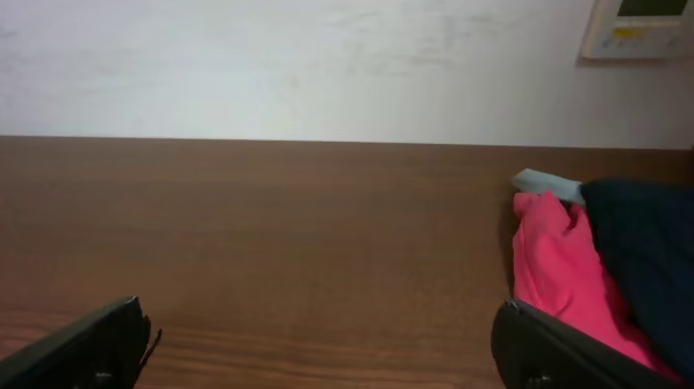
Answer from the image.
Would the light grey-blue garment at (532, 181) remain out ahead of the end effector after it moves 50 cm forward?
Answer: No
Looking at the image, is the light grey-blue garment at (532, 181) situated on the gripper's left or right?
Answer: Right
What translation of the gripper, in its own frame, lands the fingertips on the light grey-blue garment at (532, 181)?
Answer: 24.7 cm right, 11.3 cm down, 32.6 cm forward
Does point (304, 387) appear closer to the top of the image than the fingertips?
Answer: No
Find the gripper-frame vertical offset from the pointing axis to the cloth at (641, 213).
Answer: 9.7 cm down
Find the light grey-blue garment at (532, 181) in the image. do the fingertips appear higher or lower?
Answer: Lower
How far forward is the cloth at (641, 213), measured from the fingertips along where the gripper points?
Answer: Approximately 22.5 cm
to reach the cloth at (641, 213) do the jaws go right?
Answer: Yes
